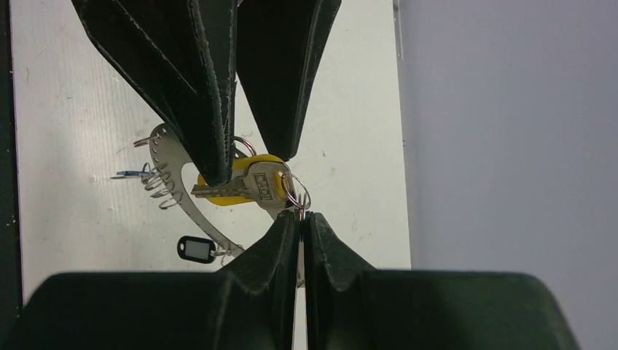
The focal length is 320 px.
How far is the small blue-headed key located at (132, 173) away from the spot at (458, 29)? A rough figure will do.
29 in
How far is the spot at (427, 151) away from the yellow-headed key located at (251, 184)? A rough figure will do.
28 in
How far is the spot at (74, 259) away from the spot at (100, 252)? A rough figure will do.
1 in
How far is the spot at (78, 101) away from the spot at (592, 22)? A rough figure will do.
31 in
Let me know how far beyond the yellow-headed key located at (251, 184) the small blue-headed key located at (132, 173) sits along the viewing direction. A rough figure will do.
8 in
